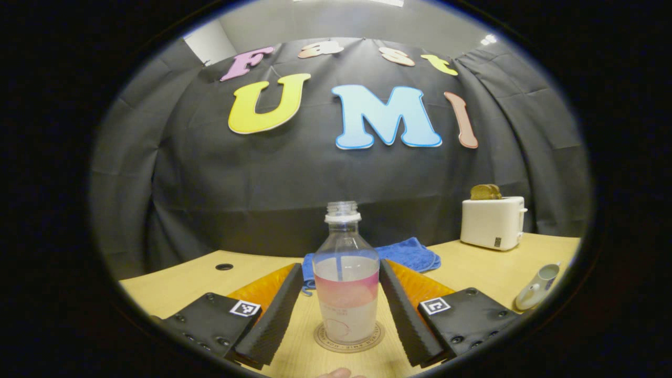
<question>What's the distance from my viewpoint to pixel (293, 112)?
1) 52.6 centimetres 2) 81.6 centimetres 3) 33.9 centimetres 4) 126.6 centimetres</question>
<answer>1</answer>
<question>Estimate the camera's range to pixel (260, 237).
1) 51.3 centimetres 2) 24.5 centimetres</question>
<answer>1</answer>
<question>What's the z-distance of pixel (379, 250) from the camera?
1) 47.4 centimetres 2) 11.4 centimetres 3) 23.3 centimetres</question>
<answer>1</answer>
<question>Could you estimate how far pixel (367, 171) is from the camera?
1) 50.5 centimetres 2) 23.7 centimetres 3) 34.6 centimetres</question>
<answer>1</answer>
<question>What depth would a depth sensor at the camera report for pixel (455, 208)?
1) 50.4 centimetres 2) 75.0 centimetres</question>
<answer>1</answer>
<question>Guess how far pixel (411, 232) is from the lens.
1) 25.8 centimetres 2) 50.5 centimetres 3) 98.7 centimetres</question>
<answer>2</answer>
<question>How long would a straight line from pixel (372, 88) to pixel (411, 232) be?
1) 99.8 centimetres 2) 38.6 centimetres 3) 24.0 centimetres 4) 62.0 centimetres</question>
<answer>4</answer>
